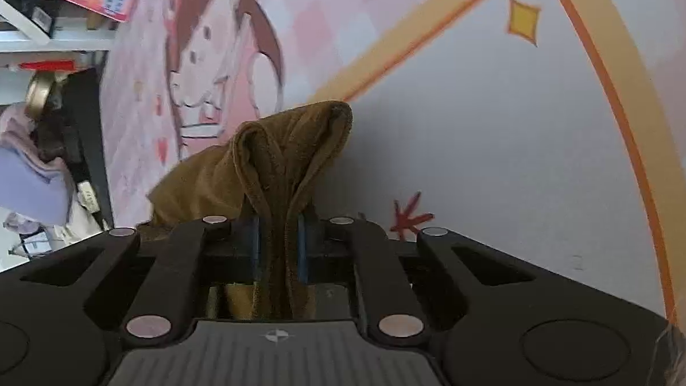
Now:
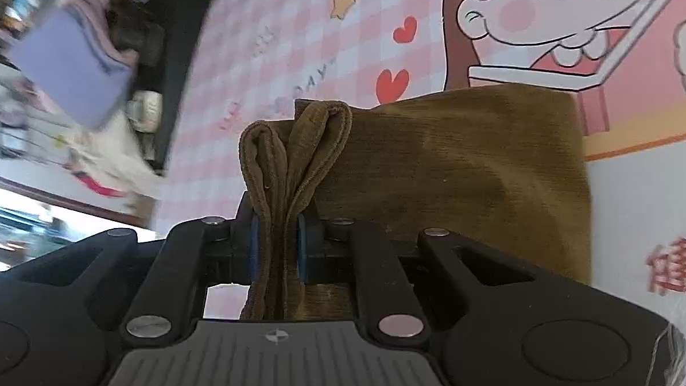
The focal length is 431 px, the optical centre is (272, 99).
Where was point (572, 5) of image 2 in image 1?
[206, 65]
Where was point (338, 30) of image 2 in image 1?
[140, 109]
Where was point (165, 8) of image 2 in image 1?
[69, 111]
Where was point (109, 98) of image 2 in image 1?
[61, 198]
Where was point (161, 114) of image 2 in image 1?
[96, 196]
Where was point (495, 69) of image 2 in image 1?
[189, 128]
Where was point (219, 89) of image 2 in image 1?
[116, 166]
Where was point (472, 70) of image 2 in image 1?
[183, 131]
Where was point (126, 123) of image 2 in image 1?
[82, 209]
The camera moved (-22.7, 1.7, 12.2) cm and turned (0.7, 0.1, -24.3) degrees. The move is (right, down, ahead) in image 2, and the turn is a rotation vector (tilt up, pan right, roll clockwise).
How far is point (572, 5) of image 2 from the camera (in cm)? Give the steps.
In image 1: (206, 65)
Lens distortion: too large to triangulate
Depth by eye ~ 21.7 cm
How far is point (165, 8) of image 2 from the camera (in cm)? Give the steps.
In image 1: (69, 111)
Lens distortion: too large to triangulate
Depth by eye ~ 74.5 cm
